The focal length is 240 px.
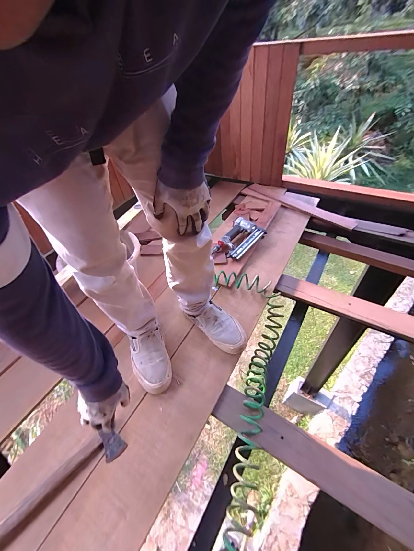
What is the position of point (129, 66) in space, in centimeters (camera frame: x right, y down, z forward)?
(-7.2, -19.4, 22.1)

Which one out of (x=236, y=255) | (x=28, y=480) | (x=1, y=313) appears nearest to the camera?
(x=1, y=313)

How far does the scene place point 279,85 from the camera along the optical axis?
3.768 ft

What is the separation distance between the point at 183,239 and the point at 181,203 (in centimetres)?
11.3

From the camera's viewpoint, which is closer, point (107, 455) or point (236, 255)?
point (107, 455)

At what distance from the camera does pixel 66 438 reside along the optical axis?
623 millimetres

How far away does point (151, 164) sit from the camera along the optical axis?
0.475 metres

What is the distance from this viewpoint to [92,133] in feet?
0.846

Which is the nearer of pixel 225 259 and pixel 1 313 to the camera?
pixel 1 313

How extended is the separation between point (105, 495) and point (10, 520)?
0.212 metres

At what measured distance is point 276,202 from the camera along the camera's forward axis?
4.339 feet

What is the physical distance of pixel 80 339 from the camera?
0.387m

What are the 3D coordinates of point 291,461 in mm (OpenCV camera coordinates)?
(205, 453, 579)

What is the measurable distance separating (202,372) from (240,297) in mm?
321

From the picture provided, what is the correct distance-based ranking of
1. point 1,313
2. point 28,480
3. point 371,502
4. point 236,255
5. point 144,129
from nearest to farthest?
point 1,313
point 144,129
point 371,502
point 28,480
point 236,255

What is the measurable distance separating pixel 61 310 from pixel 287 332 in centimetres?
81.2

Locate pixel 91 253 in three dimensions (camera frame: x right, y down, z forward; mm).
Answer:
(-216, -41, 446)

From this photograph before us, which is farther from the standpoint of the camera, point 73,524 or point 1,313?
point 73,524

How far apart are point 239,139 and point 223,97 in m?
1.206

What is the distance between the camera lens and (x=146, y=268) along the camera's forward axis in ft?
3.501

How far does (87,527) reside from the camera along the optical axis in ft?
1.712

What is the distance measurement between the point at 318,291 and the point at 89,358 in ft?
2.677

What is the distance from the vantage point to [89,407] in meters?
0.478
